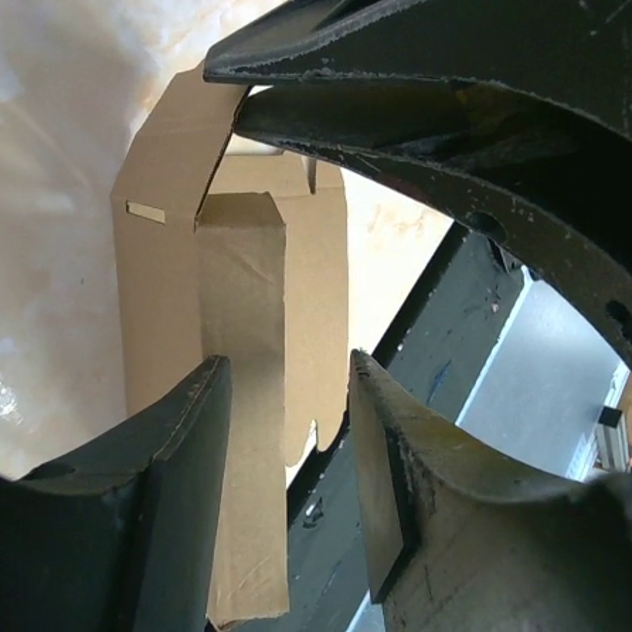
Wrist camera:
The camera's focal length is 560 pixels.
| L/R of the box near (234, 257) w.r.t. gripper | Left. |
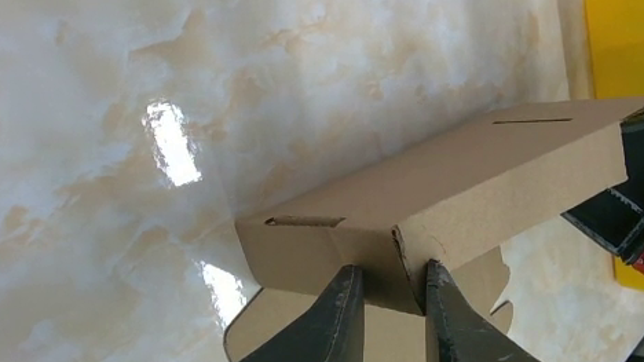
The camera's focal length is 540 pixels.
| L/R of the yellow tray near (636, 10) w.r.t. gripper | Right. |
